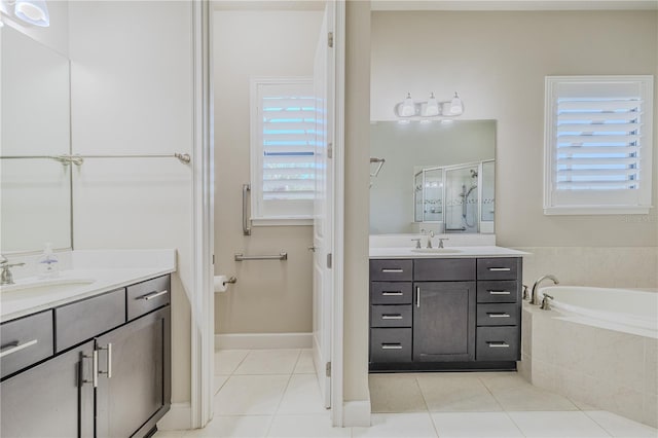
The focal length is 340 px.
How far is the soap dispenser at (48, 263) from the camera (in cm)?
153.7
